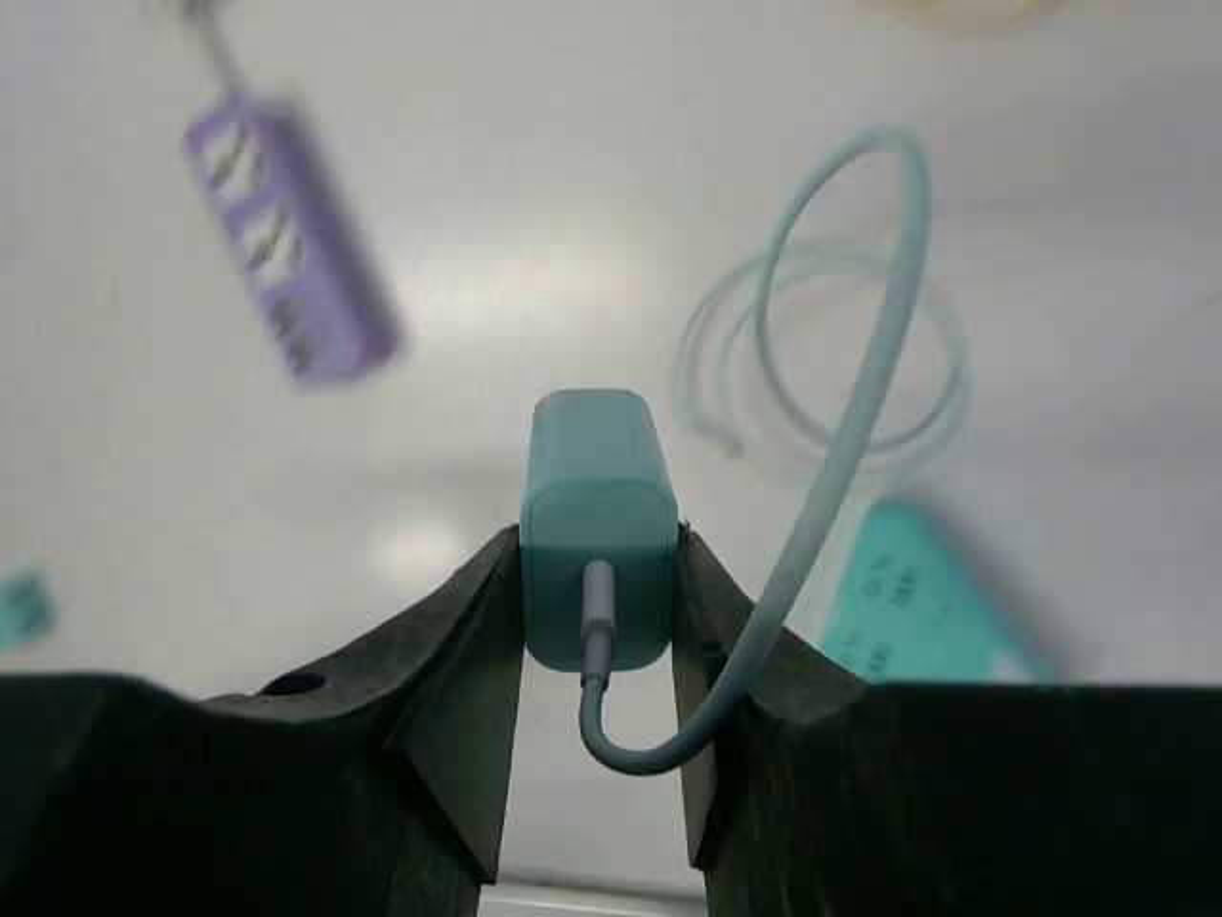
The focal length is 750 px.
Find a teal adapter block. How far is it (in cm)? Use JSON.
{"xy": [600, 497], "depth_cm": 12.9}
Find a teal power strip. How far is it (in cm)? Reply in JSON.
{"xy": [913, 619], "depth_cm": 36.5}
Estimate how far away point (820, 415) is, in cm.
39.1
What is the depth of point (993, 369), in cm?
36.9
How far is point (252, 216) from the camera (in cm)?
40.9
